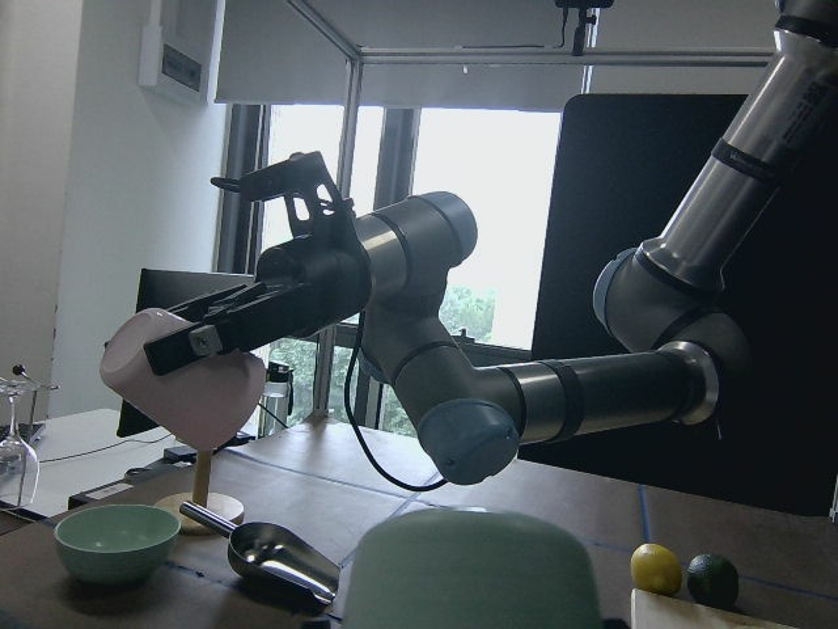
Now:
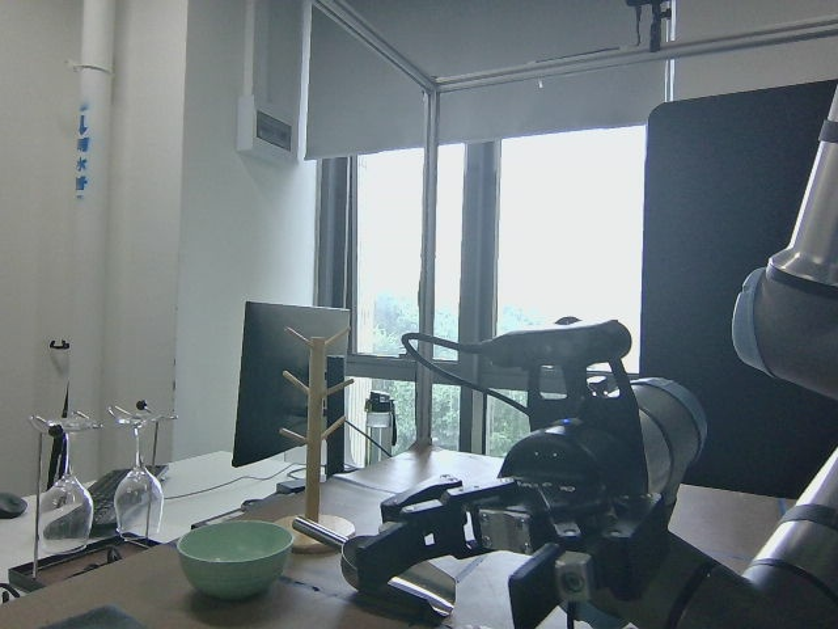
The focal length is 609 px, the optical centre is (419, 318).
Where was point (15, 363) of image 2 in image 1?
out of view
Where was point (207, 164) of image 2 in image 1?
[104, 96]
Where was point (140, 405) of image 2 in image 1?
[17, 370]
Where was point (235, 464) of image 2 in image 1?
[119, 434]
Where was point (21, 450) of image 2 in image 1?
out of view
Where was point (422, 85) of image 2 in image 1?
[346, 53]
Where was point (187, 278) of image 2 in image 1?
[75, 219]
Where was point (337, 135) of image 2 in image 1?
[251, 81]
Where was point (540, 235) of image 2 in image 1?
hidden
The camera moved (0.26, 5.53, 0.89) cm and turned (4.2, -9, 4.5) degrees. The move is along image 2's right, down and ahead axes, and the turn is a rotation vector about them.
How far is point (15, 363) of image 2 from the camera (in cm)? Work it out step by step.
In image 1: out of view, so can't triangulate
Depth ≈ 257.9 cm
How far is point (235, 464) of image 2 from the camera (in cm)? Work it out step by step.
In image 1: (119, 434)
Lens distortion: small
With the camera's turn undone = (119, 434) rotated by (-4.2, 9, -4.5) degrees = (237, 491)
Parallax in y = 491 - 464 = 27 px
Pixels from centre = 491 - 318 = 173 px
Depth = (focal length × move down - pixels from centre × move ahead) / parallax = (609 × 5.53 - 173 × 0.89) / 27 = (3367.77 - 153.97) / 27 = 3213.8 / 27 = 119.0 cm
